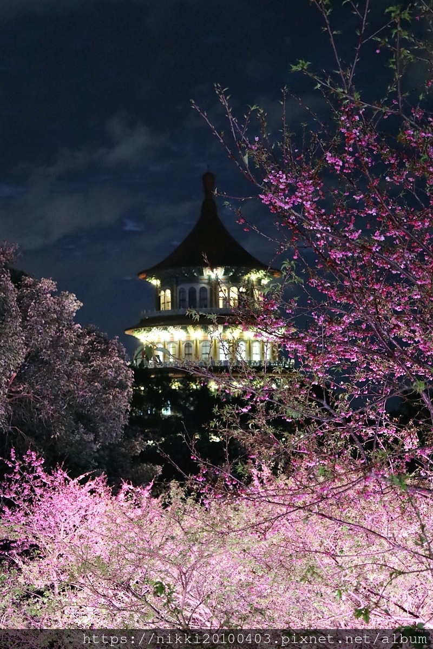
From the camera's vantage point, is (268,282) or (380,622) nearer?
(380,622)

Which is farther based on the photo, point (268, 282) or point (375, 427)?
point (268, 282)

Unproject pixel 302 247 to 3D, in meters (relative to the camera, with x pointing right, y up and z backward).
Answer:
(0.71, 0.64, -6.75)

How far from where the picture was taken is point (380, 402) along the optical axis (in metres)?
6.06

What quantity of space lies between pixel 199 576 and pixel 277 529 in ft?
3.17

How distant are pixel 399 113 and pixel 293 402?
233 cm

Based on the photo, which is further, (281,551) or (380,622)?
(281,551)

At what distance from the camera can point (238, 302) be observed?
27.3ft

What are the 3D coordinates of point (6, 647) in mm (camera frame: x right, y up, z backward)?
(-2644, -4070, -10297)

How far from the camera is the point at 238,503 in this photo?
936 cm

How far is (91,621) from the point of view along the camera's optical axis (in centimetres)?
879

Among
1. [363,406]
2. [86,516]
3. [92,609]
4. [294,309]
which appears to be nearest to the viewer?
[363,406]

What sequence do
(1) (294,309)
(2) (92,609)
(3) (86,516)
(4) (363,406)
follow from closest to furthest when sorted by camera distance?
(4) (363,406) → (1) (294,309) → (2) (92,609) → (3) (86,516)

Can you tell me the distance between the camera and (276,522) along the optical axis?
7.94 m

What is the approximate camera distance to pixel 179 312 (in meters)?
58.9

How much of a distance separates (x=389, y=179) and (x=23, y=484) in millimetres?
10044

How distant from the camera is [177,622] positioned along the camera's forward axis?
7.74 meters

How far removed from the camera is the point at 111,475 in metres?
22.9

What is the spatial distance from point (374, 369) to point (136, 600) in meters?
3.47

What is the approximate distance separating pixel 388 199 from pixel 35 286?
1423cm

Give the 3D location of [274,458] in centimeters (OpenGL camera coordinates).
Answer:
(44, -102, -621)

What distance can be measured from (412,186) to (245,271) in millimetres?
50787

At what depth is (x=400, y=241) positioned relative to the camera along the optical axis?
22.3 ft
